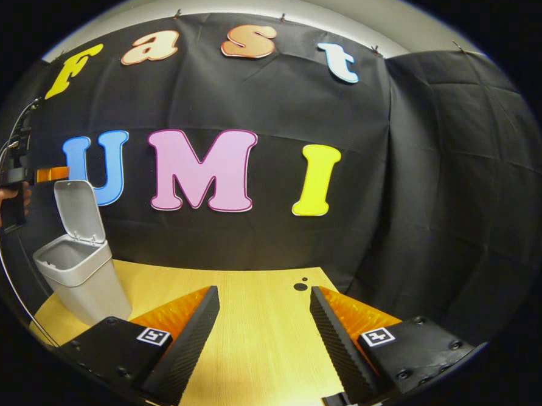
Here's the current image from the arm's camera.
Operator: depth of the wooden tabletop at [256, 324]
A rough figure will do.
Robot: Along the camera's viewing axis, the wooden tabletop at [256, 324] is 19 inches out.
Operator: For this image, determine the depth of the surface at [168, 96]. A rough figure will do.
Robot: From where the picture was taken, the surface at [168, 96] is about 19 inches away.
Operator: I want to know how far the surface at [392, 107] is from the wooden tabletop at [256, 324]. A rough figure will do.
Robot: A straight line from the surface at [392, 107] to the wooden tabletop at [256, 324] would be 44 inches long.
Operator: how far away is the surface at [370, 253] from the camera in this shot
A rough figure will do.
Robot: The distance between the lens and the surface at [370, 253] is 34 inches.
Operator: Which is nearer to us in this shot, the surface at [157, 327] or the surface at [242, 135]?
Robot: Out of the surface at [157, 327] and the surface at [242, 135], closest to the camera is the surface at [157, 327].
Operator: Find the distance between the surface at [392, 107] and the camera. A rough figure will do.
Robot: The surface at [392, 107] sits 26 inches from the camera.
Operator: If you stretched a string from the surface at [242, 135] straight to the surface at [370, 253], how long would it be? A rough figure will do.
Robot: The distance separating the surface at [242, 135] and the surface at [370, 253] is roughly 33 inches.
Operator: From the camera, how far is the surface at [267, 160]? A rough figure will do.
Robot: The image puts the surface at [267, 160] at a depth of 25 inches.
